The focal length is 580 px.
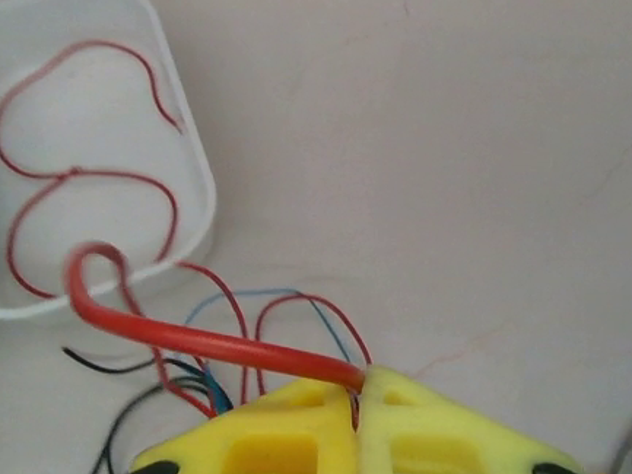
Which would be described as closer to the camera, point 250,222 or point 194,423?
point 194,423

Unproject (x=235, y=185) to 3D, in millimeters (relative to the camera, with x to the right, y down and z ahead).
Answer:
(-60, -39, 434)

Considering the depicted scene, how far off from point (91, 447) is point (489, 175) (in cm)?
33.2

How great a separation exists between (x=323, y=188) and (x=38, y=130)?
0.224 m

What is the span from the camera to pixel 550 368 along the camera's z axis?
38.3 centimetres

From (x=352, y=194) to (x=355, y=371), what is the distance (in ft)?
1.147

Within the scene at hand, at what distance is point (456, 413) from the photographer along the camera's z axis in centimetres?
7.6

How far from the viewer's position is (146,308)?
398 millimetres

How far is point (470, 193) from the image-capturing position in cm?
43.4

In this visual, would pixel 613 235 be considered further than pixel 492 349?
Yes

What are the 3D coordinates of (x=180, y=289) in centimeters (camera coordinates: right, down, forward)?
(-9.2, 3.5, 40.2)

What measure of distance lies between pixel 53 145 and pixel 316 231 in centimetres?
21.2

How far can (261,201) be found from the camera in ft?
1.410

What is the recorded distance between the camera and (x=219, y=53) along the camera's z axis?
1.586 ft

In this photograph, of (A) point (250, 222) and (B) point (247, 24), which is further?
(B) point (247, 24)

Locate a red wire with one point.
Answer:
(221, 343)

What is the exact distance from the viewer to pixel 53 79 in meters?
0.463

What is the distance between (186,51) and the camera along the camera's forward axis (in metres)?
0.484
